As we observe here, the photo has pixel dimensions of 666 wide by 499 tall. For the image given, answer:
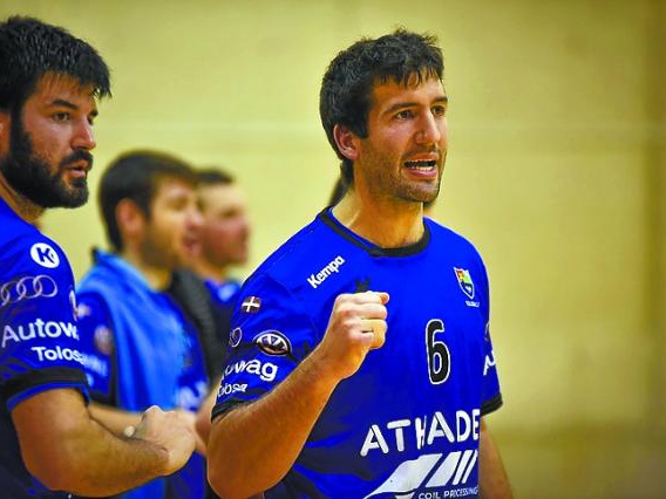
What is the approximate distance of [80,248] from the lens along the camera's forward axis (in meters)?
15.2

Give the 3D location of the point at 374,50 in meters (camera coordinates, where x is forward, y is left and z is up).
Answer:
(6.38, -0.11, 0.51)

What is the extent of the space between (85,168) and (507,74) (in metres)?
9.66

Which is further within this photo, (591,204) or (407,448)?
(591,204)

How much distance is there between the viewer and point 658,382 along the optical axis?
1598cm

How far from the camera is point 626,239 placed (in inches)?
648

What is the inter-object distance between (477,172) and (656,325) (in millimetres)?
1622

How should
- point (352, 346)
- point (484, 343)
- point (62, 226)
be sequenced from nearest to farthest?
1. point (352, 346)
2. point (484, 343)
3. point (62, 226)

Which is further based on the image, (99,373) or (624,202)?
(624,202)

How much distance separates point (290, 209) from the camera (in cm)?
1585

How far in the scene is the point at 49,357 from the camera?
5746 millimetres

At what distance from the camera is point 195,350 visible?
11266 millimetres

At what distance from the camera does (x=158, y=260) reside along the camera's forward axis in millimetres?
11844

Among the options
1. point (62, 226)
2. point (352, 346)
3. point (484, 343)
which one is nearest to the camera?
point (352, 346)

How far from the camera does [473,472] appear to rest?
21.5 ft

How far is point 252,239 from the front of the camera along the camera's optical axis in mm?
15641

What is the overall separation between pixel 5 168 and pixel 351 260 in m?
0.91

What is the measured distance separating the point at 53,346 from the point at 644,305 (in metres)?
10.9

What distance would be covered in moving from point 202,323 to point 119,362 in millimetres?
1443

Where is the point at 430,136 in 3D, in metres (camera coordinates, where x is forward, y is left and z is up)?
(6.30, -0.25, 0.29)

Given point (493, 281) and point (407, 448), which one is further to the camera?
point (493, 281)

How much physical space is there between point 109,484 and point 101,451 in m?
0.15

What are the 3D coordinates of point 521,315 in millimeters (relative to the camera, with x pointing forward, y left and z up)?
(16109, -1228, -432)
